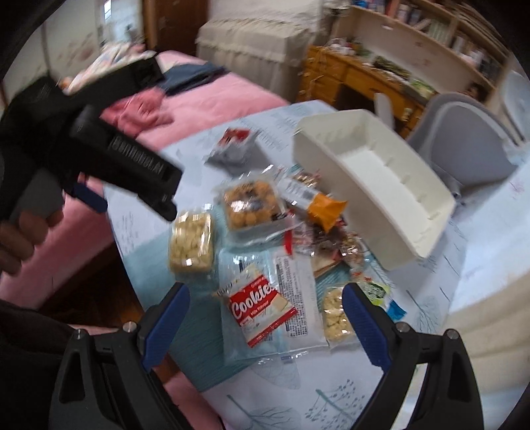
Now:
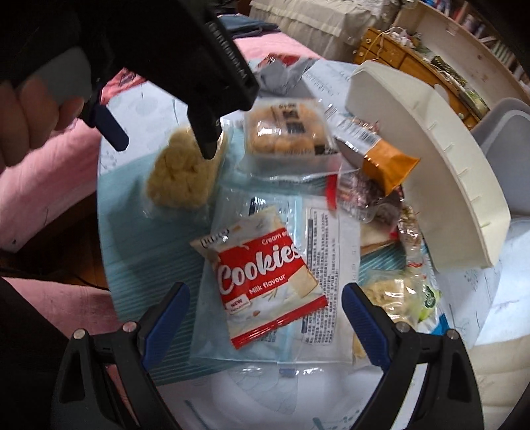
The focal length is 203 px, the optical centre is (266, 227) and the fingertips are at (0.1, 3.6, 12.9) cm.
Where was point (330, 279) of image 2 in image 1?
[296, 296]
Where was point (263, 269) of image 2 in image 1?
[255, 300]
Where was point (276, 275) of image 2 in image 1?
[263, 302]
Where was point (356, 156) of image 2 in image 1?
[302, 211]
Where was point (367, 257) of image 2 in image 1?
[322, 276]
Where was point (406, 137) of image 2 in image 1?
[338, 182]
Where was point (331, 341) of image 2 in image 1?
[307, 333]
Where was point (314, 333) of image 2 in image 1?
[294, 329]
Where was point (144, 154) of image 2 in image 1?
[154, 237]
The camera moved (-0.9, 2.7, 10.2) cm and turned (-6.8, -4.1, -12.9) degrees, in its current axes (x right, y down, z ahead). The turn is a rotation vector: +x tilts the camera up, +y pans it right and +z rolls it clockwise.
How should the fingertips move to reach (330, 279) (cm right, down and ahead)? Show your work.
In image 1: (296, 296)
Lens distortion: small
Corrected for the turn = (296, 296) rotated by (6.8, 4.1, 12.9) degrees = (296, 277)
Shift in x = 296 - 330 = -34 px
Pixels from centre = 296 - 266 = 30 px
Depth = (focal length · move right - pixels from centre · move ahead) / shift = (203 · (-0.9) - 30 · 10.2) / (-34) = (-182.7 - 306) / (-34) = -488.7 / (-34) = 14.4 cm
Right of the camera ≈ 4.8 cm
Down from the camera ≈ 3.9 cm
Offset = (right, down, depth) - fingertips = (4.8, 3.9, 14.4) - (0.1, 3.6, 12.9) = (4.7, 0.3, 1.5) cm
Between the fingers? maybe
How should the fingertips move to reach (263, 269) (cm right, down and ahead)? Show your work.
In image 1: (255, 300)
Lens distortion: small
Corrected for the turn = (255, 300) rotated by (6.8, 4.1, 12.9) degrees = (257, 271)
Shift in x = 257 - 263 = -6 px, too small to triangulate
Estimated depth ≈ 13.8 cm
Right of the camera = (x - centre x) · depth / focal length = (263 - 266) · 13.8 / 203 = -0.2 cm
Down from the camera = (y - centre y) · depth / focal length = (269 - 227) · 13.8 / 203 = 2.9 cm
Offset = (right, down, depth) - fingertips = (-0.2, 2.9, 13.8) - (0.1, 3.6, 12.9) = (-0.3, -0.7, 0.9) cm
Between the fingers? maybe
